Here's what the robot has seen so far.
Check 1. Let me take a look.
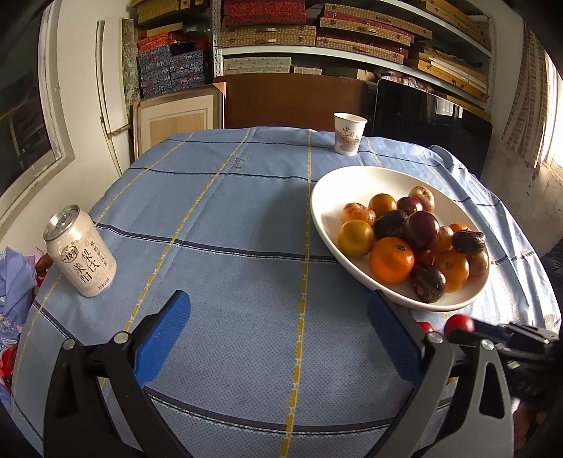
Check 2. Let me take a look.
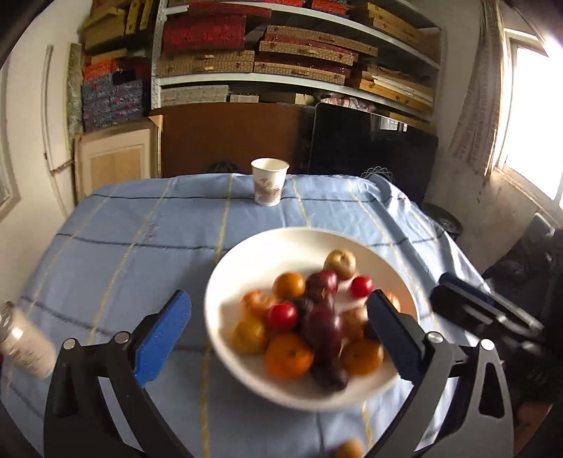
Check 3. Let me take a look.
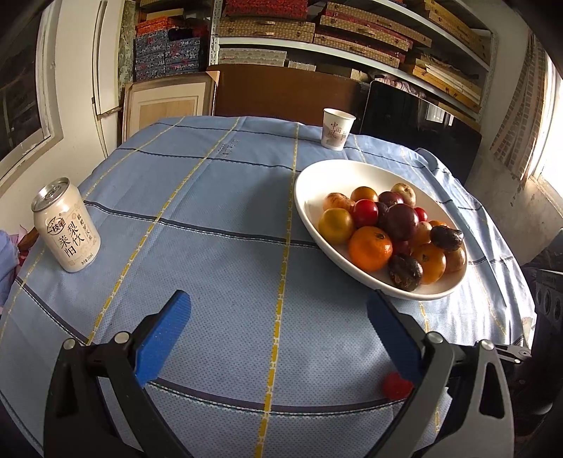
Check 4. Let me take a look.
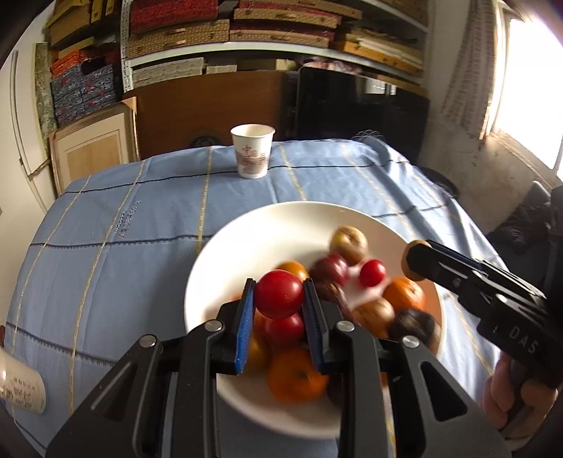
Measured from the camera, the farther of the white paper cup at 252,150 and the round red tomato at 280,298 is the white paper cup.
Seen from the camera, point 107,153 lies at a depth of 822 millimetres.
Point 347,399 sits 48 millimetres from the camera.
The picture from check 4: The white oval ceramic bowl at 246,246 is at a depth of 235 millimetres.
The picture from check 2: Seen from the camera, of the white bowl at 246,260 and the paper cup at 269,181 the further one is the paper cup.
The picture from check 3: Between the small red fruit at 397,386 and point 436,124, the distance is 1462 millimetres.
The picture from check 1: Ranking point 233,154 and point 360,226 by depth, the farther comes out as point 233,154.
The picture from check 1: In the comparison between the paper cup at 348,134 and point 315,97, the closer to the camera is the paper cup at 348,134.
